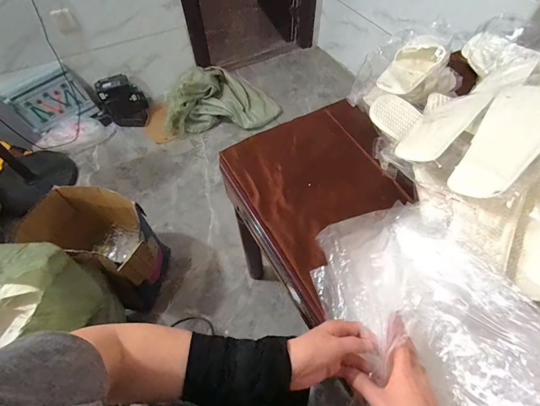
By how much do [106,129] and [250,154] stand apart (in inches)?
57.97

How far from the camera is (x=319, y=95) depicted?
1.953m

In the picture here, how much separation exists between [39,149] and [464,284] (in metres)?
2.090

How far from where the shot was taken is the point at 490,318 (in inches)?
16.46

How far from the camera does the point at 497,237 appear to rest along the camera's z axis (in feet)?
1.573

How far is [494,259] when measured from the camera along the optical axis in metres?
0.465

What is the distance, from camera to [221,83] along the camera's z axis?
1.901 m

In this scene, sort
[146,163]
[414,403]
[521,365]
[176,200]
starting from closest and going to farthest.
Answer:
[414,403] → [521,365] → [176,200] → [146,163]

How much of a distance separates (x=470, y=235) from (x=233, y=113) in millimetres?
1526

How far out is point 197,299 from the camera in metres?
1.335

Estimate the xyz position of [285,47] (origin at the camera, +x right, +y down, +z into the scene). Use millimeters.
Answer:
(123, -1244, 2375)

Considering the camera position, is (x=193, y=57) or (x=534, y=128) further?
(x=193, y=57)

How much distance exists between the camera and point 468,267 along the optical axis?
0.455 metres

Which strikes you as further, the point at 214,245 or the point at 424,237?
the point at 214,245

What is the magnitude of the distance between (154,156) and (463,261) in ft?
5.452

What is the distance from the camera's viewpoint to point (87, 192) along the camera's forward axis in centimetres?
119.5

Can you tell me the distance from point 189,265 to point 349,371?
1.099m

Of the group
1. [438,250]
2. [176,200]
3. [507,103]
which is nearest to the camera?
[438,250]

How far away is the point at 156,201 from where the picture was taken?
5.146 ft

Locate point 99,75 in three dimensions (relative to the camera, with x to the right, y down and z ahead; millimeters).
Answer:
(-981, -734, 1710)

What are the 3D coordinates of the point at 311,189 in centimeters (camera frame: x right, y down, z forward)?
(9.0, -3.0, 64.6)

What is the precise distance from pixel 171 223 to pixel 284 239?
1.056 meters

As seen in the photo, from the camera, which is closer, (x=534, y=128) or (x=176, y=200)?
(x=534, y=128)
